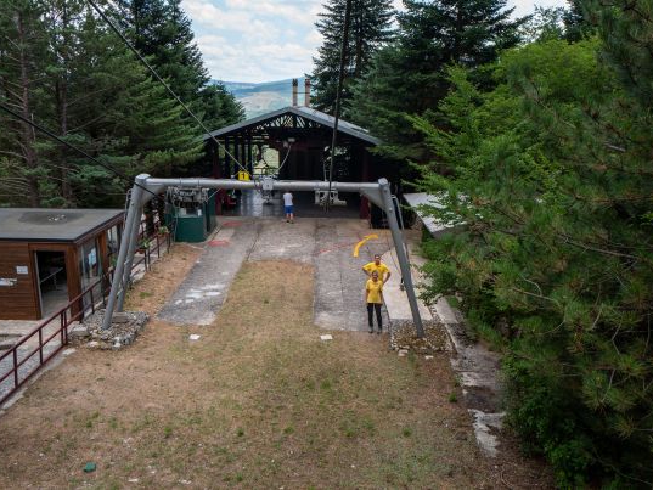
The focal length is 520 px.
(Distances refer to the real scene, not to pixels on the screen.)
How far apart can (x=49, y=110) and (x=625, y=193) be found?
18.9 metres

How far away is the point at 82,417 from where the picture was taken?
26.6ft

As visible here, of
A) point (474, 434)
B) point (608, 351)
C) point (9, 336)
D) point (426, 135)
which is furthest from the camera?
point (426, 135)

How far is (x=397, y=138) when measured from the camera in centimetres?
2145

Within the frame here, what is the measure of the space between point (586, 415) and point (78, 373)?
8423 millimetres

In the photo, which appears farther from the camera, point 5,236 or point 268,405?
point 5,236

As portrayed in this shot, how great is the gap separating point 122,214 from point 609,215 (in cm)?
1265

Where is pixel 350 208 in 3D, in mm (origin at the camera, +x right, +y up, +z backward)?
(1249, 1885, -26757)

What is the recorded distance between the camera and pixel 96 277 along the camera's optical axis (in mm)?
13331

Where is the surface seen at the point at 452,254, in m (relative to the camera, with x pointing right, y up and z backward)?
(1.41, -0.11, -5.78)

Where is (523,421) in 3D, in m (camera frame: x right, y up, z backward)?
(2.80, -2.51, -7.40)

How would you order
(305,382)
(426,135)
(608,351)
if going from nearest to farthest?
(608,351) → (305,382) → (426,135)

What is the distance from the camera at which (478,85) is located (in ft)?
64.0

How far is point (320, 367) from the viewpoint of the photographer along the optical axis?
10.1 m

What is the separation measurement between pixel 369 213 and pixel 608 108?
62.9 feet

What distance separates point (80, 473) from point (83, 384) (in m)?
2.67

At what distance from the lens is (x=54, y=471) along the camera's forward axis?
6.80 m

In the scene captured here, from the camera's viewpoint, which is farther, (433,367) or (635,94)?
(433,367)

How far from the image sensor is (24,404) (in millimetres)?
8401

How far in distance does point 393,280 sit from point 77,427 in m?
9.72

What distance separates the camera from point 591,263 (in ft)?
15.9

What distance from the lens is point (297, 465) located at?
7.18 meters
